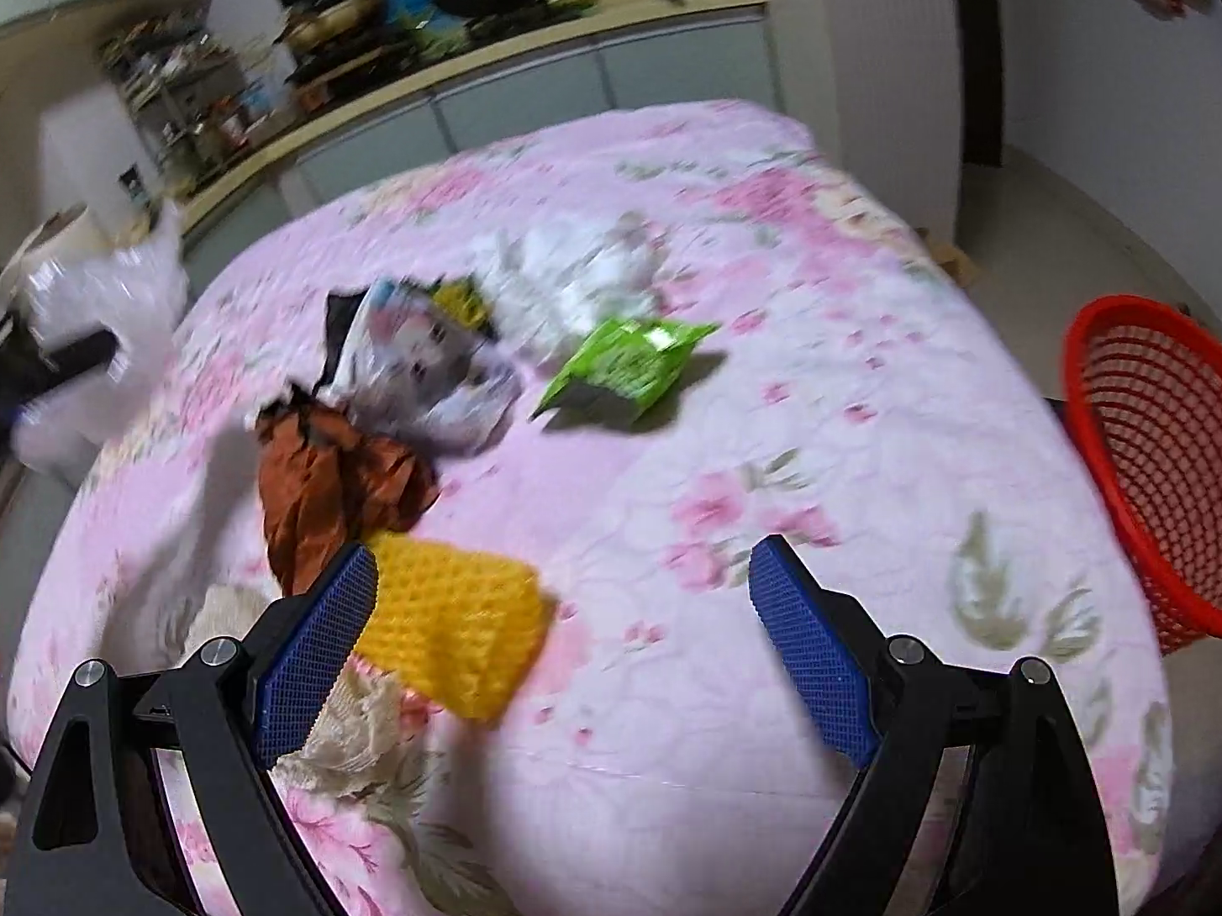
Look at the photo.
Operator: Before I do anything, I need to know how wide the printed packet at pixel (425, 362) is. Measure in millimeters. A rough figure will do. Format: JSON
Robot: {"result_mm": 72}
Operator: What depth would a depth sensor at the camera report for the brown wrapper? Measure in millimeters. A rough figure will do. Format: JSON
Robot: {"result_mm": 158}
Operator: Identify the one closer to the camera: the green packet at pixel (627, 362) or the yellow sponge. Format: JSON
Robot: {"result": "yellow sponge"}
